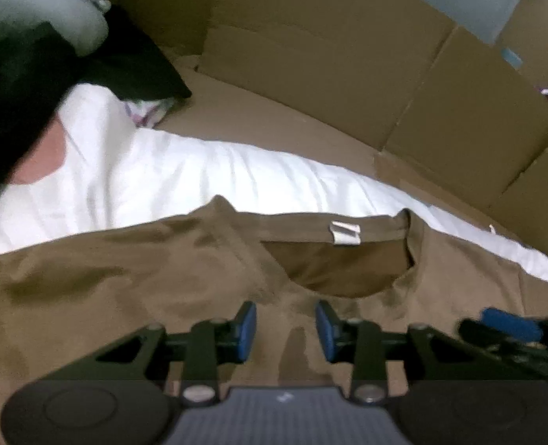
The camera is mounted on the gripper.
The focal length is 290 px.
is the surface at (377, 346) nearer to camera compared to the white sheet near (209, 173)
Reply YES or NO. YES
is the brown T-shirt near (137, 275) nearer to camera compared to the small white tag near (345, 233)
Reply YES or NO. YES
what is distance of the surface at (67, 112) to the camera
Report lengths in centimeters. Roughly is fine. 19
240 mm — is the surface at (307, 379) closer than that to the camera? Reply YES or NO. YES
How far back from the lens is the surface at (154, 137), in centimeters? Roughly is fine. 24
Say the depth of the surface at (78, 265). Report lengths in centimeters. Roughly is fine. 15
